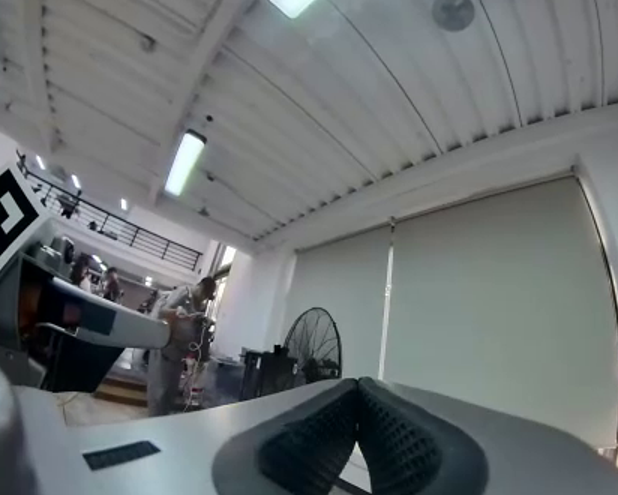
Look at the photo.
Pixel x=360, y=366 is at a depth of 7.0 ft.
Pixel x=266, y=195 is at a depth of 11.2 ft.
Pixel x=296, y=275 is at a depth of 12.4 ft.
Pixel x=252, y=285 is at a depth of 14.7 ft.
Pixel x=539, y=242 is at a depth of 4.2 ft.
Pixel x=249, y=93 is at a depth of 6.4 ft.
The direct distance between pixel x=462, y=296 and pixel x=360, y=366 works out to 4.1 ft.
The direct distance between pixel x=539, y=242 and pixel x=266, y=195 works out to 11.1 ft.
